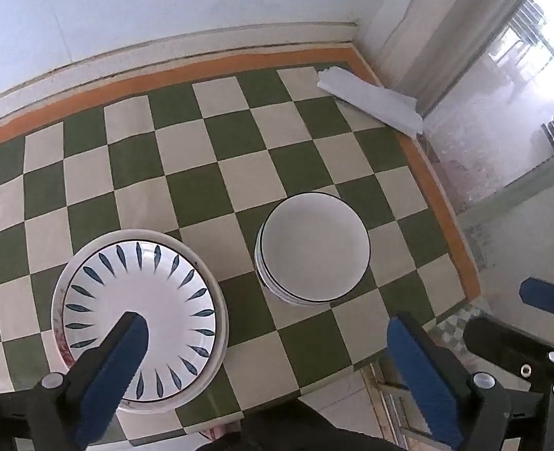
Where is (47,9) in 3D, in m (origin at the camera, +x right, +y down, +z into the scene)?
(-0.328, -0.310, 0.278)

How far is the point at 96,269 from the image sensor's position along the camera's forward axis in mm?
308

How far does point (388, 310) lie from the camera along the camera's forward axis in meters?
0.400

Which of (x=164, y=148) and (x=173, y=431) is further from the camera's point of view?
(x=164, y=148)

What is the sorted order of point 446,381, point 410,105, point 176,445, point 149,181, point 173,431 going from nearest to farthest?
point 446,381 < point 173,431 < point 149,181 < point 410,105 < point 176,445

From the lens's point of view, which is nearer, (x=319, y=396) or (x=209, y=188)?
(x=209, y=188)

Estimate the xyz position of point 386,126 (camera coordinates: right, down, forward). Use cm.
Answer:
(19.0, -17.2, 50.4)

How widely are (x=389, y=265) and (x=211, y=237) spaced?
246mm

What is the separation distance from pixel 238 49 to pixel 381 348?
0.539 metres

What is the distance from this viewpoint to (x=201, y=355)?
1.024 feet

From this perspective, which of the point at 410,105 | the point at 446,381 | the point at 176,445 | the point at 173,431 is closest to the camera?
the point at 446,381

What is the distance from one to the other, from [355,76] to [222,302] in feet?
1.469

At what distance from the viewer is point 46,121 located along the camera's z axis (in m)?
0.392

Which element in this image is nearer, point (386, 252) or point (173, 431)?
point (173, 431)

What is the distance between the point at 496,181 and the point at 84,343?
28.26 inches

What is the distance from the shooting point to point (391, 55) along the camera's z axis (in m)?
0.548

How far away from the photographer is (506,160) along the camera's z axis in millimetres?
471

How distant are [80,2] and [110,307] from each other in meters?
0.425

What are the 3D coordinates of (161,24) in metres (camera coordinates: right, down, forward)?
(-0.187, -0.326, 0.411)

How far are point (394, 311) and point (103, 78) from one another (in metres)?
0.588

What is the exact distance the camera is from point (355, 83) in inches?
19.82

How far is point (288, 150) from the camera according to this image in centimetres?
44.8

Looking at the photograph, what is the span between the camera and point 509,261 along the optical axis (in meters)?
0.522
